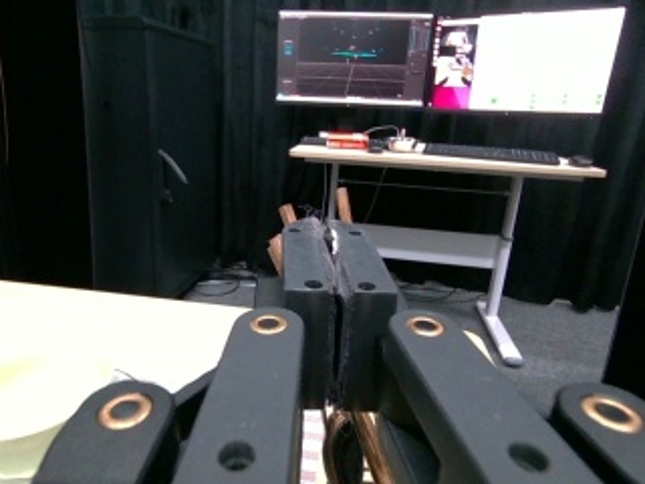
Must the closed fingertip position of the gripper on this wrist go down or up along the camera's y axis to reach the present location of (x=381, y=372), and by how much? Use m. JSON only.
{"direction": "down", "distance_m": 0.017}

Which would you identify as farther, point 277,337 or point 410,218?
point 410,218

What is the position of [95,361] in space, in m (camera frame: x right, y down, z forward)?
(-0.203, 0.107, 0.374)

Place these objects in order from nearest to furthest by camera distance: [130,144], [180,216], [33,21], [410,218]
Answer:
[33,21] → [130,144] → [180,216] → [410,218]

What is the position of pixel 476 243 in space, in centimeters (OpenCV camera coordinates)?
(65.4, 0.4, 193.6)

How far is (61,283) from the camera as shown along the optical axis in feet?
4.942

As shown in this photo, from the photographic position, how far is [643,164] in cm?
192.9

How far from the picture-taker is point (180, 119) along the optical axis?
1667 mm

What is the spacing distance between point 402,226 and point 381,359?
206.2 cm

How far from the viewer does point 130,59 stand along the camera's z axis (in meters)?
1.404

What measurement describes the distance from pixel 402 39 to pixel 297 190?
2.688 ft

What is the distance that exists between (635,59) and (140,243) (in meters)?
2.056

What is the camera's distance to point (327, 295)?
3.27 inches

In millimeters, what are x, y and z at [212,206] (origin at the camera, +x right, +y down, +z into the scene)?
(-545, -175, 2130)

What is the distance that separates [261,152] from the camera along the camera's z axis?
2.122 m

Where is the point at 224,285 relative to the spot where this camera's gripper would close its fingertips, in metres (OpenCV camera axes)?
(-0.483, 0.207, 2.015)

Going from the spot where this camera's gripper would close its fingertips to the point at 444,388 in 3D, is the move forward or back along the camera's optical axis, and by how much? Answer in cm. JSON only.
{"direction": "back", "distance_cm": 5.2}

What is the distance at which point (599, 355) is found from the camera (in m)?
1.803

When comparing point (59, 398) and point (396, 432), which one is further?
point (59, 398)

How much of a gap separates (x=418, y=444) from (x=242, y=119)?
215.2 centimetres

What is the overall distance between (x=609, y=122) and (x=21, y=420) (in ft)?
7.215

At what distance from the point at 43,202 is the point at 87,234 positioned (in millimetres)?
178

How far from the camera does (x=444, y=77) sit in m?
1.728

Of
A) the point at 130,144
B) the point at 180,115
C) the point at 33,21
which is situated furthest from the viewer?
the point at 180,115

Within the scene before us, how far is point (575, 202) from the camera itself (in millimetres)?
2018

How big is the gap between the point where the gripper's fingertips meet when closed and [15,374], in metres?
0.386

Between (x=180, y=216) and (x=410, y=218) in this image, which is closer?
(x=180, y=216)
